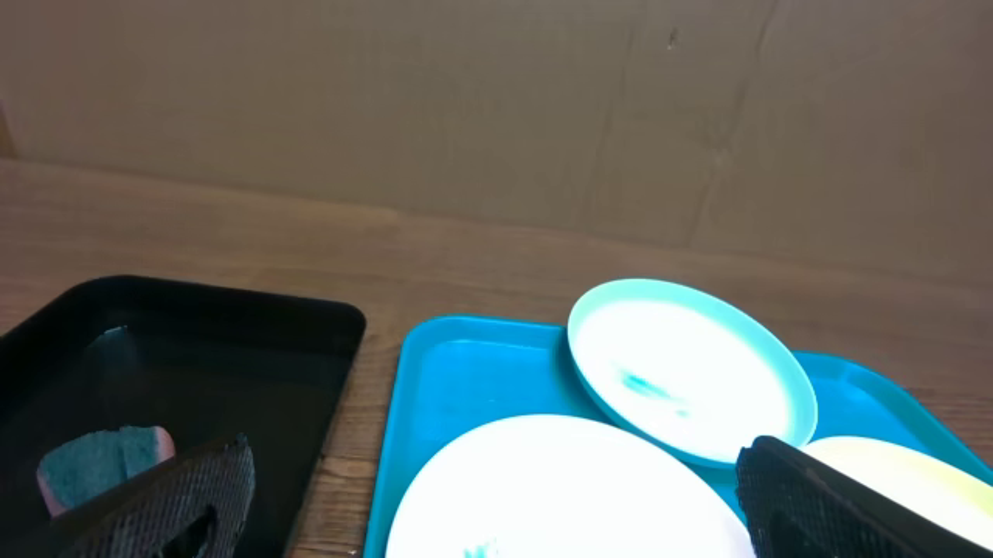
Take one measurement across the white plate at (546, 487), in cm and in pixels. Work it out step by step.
Actual size ≈ 16.9 cm
Edge pixels: (408, 486), (708, 486)
Apparent size = 708 − 408 = 300 px
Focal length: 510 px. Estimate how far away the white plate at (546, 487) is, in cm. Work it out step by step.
Depth = focal length × actual size / apparent size = 510 × 16.9 / 300 = 28.7 cm
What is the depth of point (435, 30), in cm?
51.9
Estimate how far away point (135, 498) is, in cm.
6.6
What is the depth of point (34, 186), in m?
0.505
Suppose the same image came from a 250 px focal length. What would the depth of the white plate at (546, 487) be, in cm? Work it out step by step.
Depth = focal length × actual size / apparent size = 250 × 16.9 / 300 = 14.1 cm
